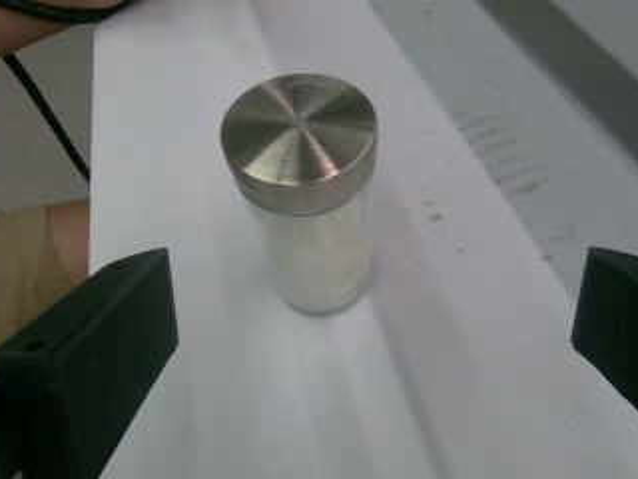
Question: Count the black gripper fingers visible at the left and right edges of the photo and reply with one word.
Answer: Two

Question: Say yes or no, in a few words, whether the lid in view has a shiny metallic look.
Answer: Yes, it looks shiny and metallic.

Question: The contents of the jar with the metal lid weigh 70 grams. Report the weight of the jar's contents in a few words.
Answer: 70 grams

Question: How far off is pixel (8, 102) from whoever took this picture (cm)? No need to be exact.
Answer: Around 138 cm

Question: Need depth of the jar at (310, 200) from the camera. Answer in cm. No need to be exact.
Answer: Around 14 cm

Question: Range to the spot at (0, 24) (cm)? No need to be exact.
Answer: Around 35 cm

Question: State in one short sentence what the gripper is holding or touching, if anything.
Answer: The gripper isn't holding or touching anything.

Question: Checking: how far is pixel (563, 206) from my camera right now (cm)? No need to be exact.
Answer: Around 22 cm

